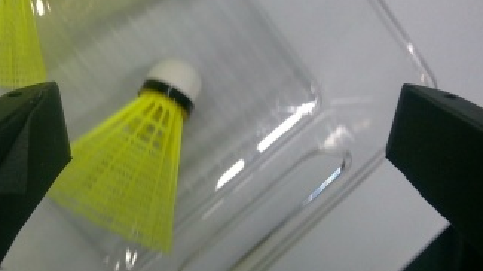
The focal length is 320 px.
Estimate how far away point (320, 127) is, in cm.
18.9
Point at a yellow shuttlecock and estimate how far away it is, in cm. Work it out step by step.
Location: (135, 166)
Endpoints: (106, 227), (187, 65)
Size in pixels = √((187 - 106)² + (227 - 65)²) = 181 px
True size ≈ 8.0 cm
Distance = focal length × true size / size in pixels = 320 × 8.0 / 181 = 14.1 cm
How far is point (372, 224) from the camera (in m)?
0.196
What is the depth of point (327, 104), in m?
0.189
